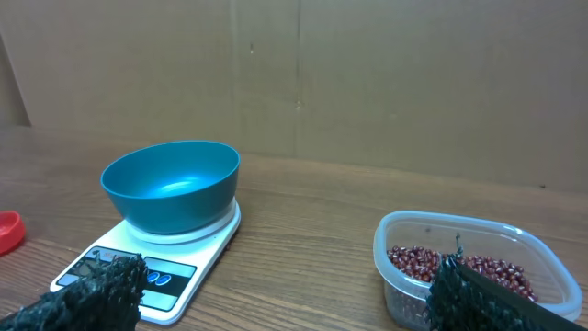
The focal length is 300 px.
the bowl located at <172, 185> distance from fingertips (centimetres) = 39.6
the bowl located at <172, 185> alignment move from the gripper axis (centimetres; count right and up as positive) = [-18.2, -14.3]
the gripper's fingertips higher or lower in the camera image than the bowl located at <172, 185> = lower
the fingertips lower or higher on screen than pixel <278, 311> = higher
